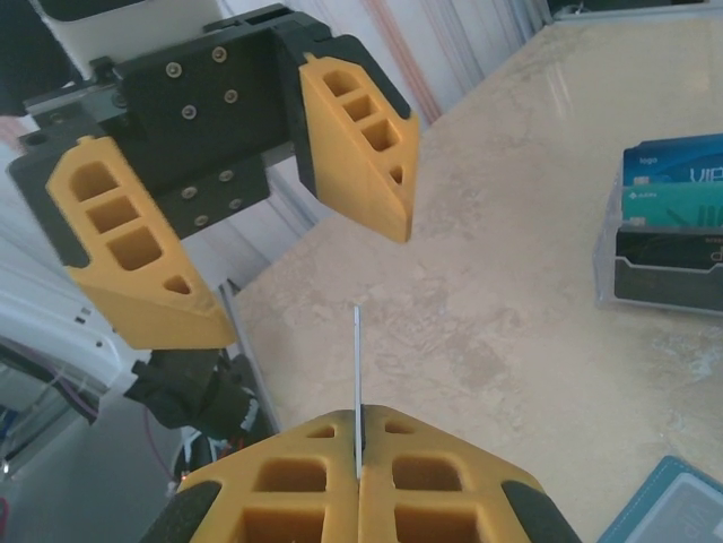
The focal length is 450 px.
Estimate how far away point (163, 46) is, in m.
0.148
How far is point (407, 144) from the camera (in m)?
0.139
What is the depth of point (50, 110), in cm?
13.5
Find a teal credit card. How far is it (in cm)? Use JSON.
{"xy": [671, 204], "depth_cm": 33.8}
